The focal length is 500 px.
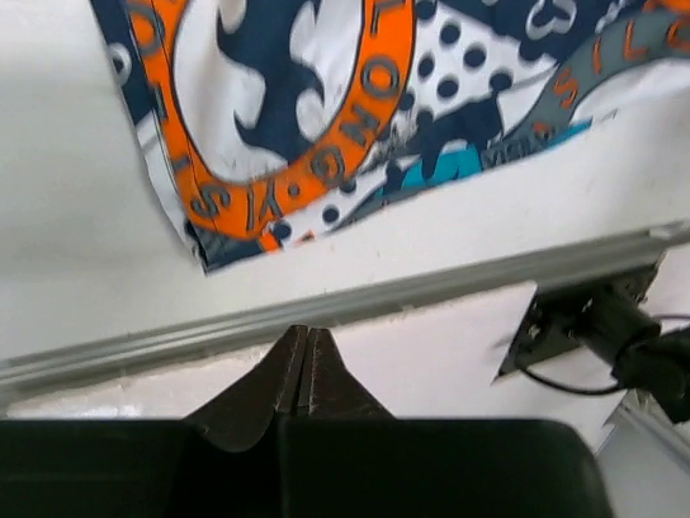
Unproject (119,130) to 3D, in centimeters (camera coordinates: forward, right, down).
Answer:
(21.1, -9.6, -5.5)

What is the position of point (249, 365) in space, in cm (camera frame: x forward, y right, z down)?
(32.1, -6.3, 6.9)

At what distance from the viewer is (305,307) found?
1.071 ft

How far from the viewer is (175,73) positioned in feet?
0.679

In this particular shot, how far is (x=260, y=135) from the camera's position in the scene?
0.786 ft

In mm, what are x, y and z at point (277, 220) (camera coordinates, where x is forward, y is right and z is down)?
(271, -37, -21)

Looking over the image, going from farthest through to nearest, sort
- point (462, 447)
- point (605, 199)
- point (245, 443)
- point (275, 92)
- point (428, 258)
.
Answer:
point (605, 199), point (428, 258), point (275, 92), point (245, 443), point (462, 447)

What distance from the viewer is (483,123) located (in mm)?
308

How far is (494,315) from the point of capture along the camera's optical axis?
441mm

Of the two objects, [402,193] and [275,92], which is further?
[402,193]

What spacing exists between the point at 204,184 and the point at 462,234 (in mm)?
199

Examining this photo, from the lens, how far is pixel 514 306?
1.474 feet

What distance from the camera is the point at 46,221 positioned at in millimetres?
215

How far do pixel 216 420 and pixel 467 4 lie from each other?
252 millimetres

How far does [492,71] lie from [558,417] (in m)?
0.549

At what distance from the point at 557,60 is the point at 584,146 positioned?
95 mm

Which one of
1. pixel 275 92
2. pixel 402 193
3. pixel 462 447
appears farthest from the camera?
pixel 402 193

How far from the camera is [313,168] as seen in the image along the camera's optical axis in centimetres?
26.5

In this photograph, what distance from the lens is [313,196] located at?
0.904ft

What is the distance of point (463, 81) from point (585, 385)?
52.4 cm

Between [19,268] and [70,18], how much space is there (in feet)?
0.364

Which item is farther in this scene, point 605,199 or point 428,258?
point 605,199

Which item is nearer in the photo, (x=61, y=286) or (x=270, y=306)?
(x=61, y=286)
